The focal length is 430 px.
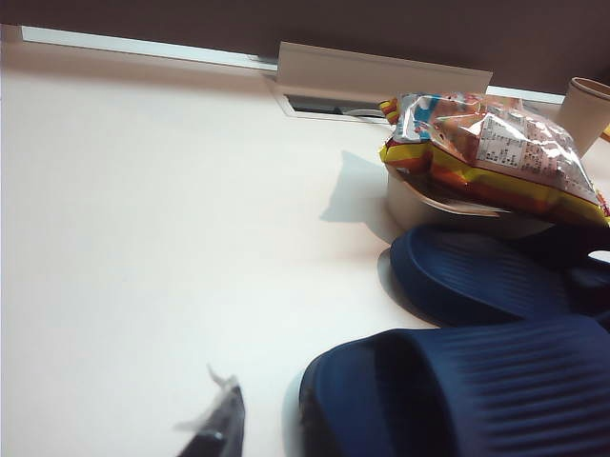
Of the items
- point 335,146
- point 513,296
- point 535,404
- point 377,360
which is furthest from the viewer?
point 335,146

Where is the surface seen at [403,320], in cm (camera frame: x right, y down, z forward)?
(6.1, 6.1, 29.0)

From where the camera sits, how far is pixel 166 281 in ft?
0.889

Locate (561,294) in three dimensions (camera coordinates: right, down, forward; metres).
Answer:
(0.181, 0.048, 0.317)

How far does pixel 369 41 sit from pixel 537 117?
364mm

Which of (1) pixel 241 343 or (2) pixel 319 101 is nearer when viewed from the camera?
(1) pixel 241 343

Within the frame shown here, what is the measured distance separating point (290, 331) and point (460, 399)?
0.108m

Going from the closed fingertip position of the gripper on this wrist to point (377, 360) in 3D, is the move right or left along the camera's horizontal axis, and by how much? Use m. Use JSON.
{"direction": "right", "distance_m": 0.042}

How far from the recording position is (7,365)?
8.13 inches

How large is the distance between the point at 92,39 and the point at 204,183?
1.054 feet

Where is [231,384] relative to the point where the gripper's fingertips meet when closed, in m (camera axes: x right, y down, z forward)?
(-0.033, 0.042, 0.130)

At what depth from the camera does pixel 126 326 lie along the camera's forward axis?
23.9 centimetres

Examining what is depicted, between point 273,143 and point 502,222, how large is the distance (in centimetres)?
23.9

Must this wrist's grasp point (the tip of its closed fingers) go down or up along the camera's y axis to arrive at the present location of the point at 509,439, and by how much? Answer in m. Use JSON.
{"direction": "down", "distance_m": 0.045}

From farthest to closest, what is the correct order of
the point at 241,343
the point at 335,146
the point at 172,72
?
the point at 172,72, the point at 335,146, the point at 241,343

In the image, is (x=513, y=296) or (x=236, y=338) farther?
(x=513, y=296)

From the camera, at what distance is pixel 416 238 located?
32.1cm

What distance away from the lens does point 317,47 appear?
1.951 ft

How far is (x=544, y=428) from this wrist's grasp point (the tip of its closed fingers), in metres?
0.135

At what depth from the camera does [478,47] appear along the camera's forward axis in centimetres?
71.2

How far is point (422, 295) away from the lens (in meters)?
0.291

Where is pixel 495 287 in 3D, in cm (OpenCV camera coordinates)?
(12.8, 4.0, 30.4)

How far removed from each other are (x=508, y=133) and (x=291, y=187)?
0.602 feet

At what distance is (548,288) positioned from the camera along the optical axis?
12.57 inches

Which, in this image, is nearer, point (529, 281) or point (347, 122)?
point (529, 281)

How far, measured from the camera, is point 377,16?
0.625 meters

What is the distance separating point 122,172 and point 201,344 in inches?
7.16
